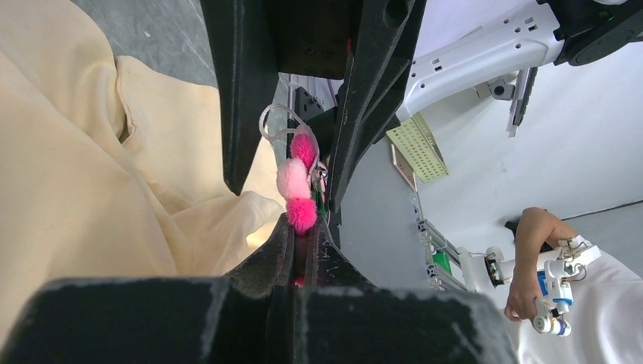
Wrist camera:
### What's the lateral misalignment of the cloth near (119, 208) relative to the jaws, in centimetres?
13.0 cm to the left

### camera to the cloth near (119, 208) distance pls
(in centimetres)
About 21.9 cm

